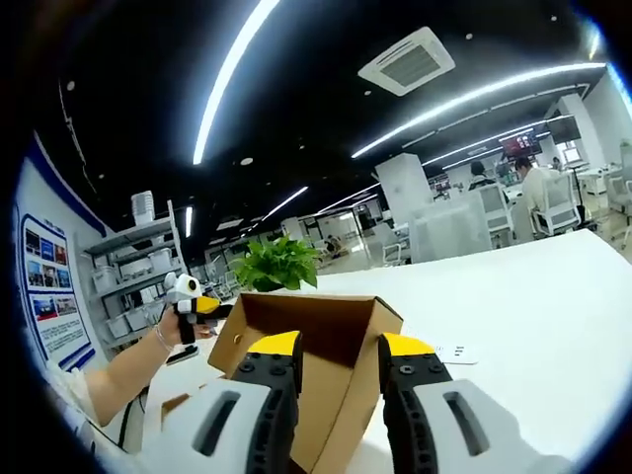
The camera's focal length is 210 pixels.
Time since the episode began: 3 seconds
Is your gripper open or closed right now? My gripper is open, with a gap between its two yellow-tipped fingers.
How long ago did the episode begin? 3 seconds ago
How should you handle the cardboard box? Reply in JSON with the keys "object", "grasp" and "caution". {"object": "cardboard box", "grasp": "pinch one of the thin upright walls near its edge", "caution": "use a light grip so the cardboard does not bend or crush"}
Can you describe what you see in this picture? An open brown cardboard box sits on a white table in front of a leafy green plant, with a person's hand holding a gripper device on the left and an office with people at desks in the background.
what depth is the spot at (242, 149) at
Give it in mm. 2713
In terms of distance to the camera, which is greater: the potted green plant at pixel (276, 265) or the spot at pixel (456, 353)? potted green plant
